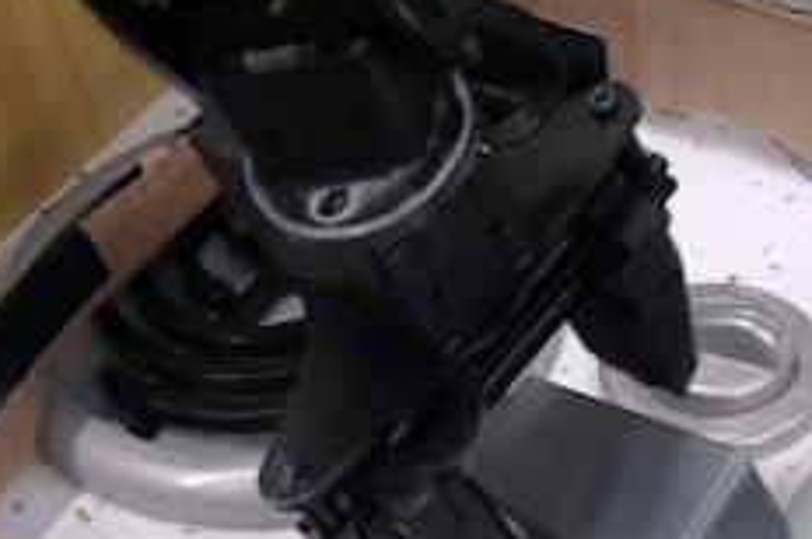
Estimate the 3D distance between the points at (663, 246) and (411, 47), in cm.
8.8
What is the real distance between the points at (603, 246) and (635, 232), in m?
0.007
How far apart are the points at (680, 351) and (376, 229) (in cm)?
10.5
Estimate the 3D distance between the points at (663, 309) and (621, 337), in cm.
1.9
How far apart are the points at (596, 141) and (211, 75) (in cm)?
9.3
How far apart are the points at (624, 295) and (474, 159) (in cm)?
7.2
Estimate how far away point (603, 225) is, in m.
0.403
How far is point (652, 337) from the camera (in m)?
0.421
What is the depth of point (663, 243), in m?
0.407
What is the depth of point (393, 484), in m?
0.386
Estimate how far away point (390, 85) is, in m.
0.329
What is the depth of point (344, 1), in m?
0.321
